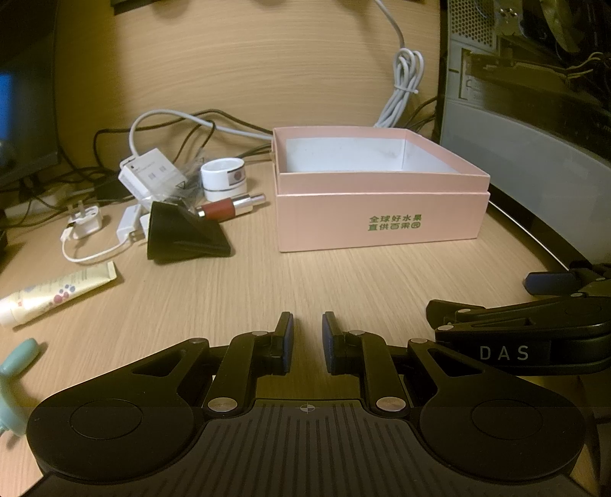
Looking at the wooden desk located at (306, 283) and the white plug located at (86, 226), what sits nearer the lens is the wooden desk.
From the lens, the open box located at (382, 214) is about 22.7 centimetres away.
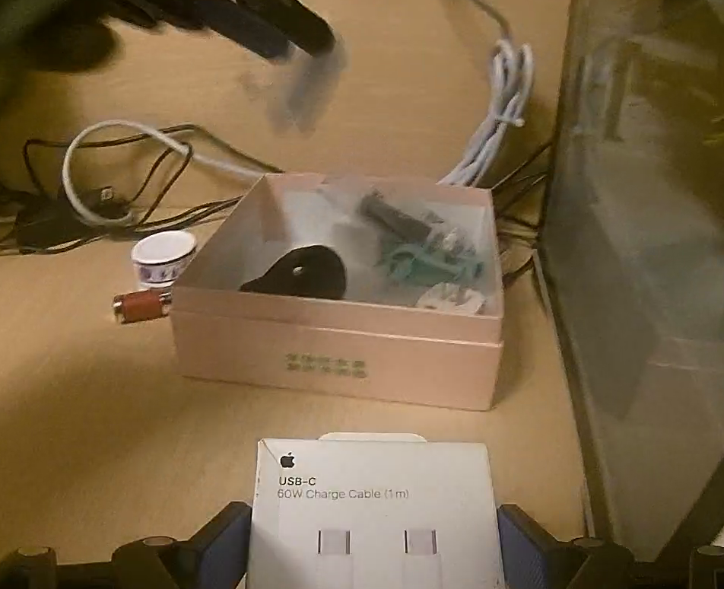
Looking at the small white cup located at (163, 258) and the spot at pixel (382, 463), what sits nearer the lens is the spot at pixel (382, 463).
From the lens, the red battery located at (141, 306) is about 40.8 centimetres away.
